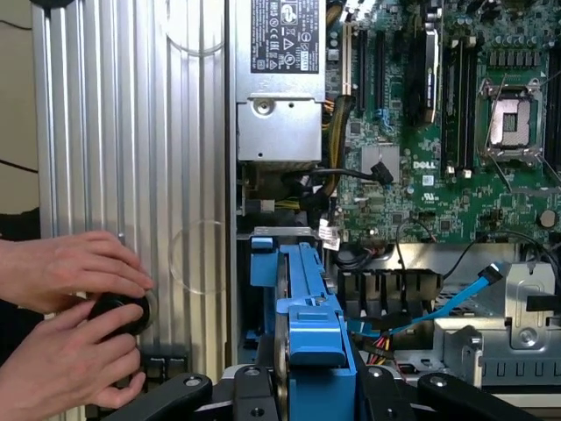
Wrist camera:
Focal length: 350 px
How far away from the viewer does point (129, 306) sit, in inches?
Approximately 14.9 in.
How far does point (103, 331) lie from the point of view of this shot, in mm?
It's 343 mm away.
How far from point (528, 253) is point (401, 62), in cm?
The distance is about 28.7 cm.
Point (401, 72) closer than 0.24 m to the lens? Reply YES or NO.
NO.
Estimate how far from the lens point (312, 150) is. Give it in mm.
Maybe 260 mm.
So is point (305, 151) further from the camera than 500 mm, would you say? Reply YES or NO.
NO.
